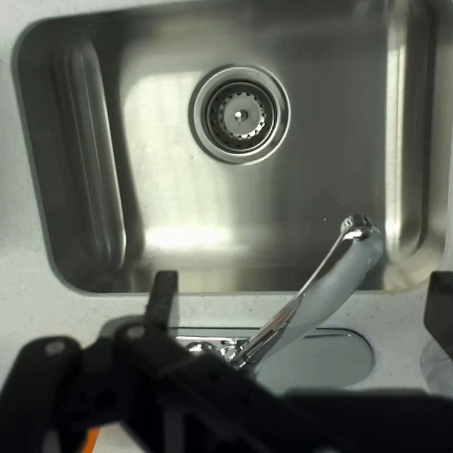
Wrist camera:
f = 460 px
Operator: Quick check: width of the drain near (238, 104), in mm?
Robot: Roughly 118 millimeters.
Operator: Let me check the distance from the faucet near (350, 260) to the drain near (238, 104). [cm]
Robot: Around 34 centimeters, point to point.
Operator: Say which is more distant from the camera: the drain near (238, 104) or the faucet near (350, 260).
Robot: The drain lies farther out.
